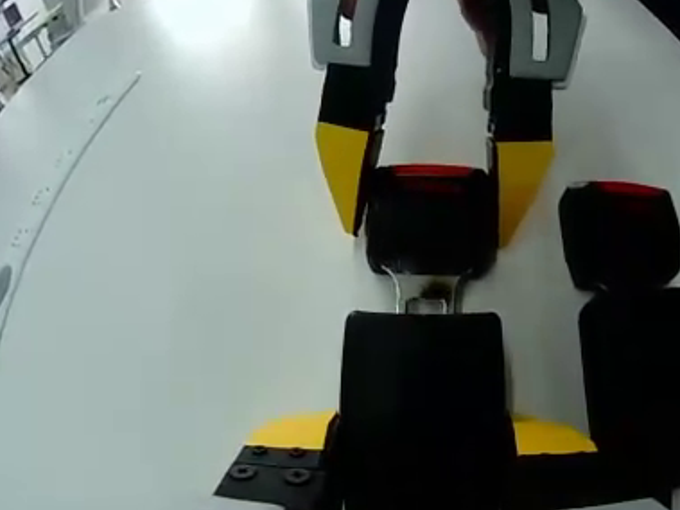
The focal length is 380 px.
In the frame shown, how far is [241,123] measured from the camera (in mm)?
235

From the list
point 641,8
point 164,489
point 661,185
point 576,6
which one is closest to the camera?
point 576,6

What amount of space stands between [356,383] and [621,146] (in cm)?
19.4

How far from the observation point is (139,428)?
0.143 metres

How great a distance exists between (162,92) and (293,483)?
0.323 metres

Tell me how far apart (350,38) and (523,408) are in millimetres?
147

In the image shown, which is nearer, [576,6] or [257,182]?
[576,6]

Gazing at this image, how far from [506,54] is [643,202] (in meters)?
0.081

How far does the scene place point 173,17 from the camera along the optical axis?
1.372ft

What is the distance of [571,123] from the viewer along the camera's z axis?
18.2 centimetres

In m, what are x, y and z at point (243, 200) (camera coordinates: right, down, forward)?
(-0.052, -0.028, 0.197)

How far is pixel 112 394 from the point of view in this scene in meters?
0.153

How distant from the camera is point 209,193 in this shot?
0.205 meters

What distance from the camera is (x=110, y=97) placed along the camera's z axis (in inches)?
12.52

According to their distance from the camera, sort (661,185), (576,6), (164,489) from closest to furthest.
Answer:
(576,6), (164,489), (661,185)

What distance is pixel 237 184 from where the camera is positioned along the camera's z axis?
0.670ft

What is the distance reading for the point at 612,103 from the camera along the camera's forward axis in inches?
7.32

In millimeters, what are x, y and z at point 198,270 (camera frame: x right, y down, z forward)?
(-71, 8, 179)

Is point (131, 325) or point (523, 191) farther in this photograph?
point (131, 325)

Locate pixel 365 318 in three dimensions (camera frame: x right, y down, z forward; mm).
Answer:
(8, 20, 119)

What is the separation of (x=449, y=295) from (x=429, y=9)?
277 millimetres

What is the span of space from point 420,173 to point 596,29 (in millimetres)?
270
